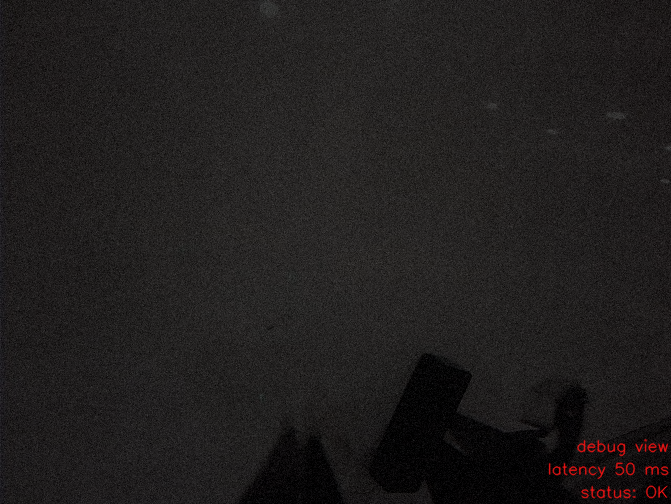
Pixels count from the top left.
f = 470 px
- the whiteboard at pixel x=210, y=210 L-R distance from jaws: left by 70 millimeters
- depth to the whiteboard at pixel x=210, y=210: 274 millimeters
